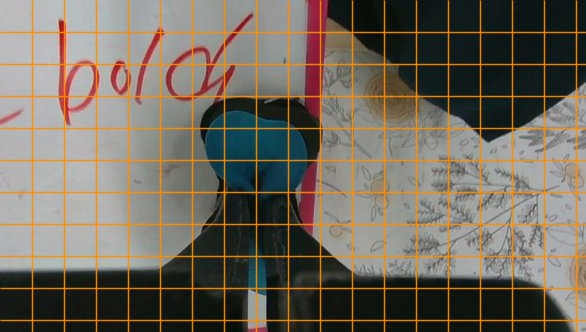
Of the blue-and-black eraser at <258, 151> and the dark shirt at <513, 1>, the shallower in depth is the blue-and-black eraser.
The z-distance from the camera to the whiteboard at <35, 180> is 15.8 centimetres.
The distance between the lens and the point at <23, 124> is 14.2 centimetres.
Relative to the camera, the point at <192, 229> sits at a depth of 18.7 centimetres.
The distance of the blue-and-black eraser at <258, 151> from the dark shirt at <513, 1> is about 10.6 centimetres.
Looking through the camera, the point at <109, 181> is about 16.3 centimetres away.
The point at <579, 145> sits 32.2 centimetres from the camera.
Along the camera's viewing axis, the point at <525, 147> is 31.8 centimetres out.
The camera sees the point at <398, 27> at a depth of 19.2 centimetres.
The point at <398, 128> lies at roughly 31.0 centimetres from the camera.
